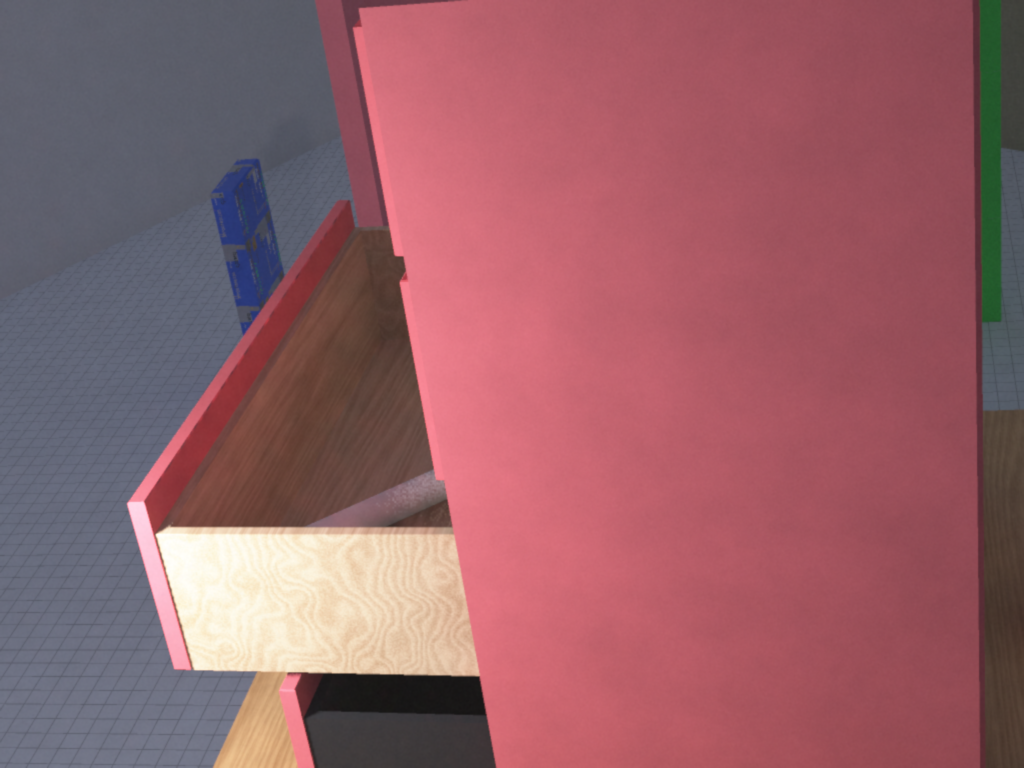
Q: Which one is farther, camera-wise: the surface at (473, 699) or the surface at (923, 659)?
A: The surface at (473, 699)
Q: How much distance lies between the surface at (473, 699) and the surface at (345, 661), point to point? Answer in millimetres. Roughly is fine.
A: 226 millimeters
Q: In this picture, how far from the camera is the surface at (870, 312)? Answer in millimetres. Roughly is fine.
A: 955 millimeters
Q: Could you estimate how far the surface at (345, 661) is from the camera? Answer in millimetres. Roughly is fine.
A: 1183 millimeters
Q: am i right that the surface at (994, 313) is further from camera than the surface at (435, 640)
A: Yes
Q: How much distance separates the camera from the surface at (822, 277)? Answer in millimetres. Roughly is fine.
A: 950 millimeters
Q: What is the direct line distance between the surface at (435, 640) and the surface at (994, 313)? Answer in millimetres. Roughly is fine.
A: 2781 millimeters
